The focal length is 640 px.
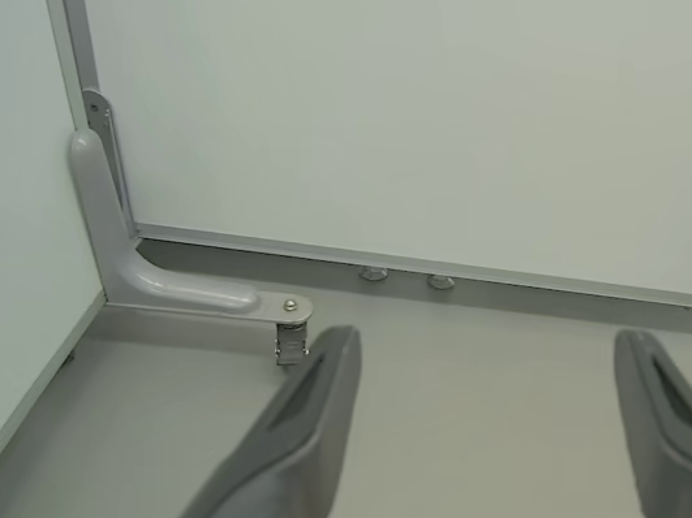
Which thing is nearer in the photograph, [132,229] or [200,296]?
[200,296]

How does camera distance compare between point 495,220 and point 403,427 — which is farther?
point 495,220

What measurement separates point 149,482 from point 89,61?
0.421m

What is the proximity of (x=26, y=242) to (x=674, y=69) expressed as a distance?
24.38 inches

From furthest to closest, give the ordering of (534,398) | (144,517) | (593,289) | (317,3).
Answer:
(593,289), (534,398), (317,3), (144,517)

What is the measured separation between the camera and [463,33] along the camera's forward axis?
632mm

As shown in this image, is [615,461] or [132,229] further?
[132,229]

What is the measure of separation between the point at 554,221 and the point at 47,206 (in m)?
0.514

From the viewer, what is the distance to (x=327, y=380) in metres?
0.092

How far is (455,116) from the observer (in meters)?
0.681

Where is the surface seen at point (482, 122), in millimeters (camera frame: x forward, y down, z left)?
(679, -147, -147)

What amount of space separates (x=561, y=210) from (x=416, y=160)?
17.9 centimetres

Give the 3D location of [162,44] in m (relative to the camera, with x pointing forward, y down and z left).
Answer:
(0.688, -0.212, 0.177)

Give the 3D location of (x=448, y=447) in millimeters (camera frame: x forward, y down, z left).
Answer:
(644, 196, -107)

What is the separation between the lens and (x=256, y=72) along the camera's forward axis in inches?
27.11

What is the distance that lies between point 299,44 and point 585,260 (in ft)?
1.342

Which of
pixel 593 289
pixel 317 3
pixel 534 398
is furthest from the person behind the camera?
pixel 593 289

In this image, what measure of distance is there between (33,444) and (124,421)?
0.081 meters

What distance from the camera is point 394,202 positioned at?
74.8 cm

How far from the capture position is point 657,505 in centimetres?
7.6

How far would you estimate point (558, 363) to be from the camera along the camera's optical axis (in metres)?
0.749

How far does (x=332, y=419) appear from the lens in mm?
89

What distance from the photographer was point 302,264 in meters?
0.899
